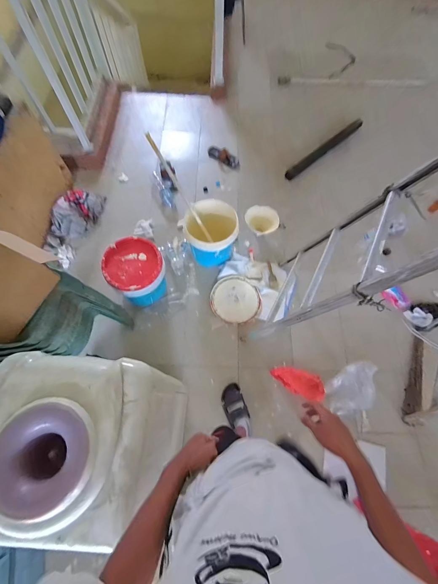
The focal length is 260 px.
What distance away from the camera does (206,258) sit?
1.545 metres

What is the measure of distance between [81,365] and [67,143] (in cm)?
174.4

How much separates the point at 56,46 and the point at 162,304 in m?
1.508

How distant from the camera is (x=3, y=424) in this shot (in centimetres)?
44.1

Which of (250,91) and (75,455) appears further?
(250,91)

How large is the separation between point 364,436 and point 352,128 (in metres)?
2.086

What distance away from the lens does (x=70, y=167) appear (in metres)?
1.709

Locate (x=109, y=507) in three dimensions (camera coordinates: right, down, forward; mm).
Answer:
(-179, 353, 427)

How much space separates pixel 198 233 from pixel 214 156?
75.2 centimetres

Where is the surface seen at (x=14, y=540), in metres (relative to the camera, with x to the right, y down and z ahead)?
(-0.316, 0.383, 0.403)

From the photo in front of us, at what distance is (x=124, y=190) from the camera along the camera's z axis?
1.740m

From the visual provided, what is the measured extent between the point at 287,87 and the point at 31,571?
3164mm

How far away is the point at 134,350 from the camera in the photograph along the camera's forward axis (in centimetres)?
135.3

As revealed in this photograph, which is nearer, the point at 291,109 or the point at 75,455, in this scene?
the point at 75,455

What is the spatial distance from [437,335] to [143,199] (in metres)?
1.843

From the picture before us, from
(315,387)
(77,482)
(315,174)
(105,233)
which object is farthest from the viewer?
(315,174)

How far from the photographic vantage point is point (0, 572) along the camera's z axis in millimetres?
843

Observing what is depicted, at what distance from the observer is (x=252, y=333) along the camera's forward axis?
4.741ft

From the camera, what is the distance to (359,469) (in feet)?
1.444

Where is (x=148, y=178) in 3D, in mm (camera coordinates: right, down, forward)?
(-478, -765, 1759)

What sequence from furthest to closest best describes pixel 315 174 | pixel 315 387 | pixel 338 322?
pixel 315 174 > pixel 338 322 > pixel 315 387

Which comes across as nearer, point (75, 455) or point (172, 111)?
point (75, 455)

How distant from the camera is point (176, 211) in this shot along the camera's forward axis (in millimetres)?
1719
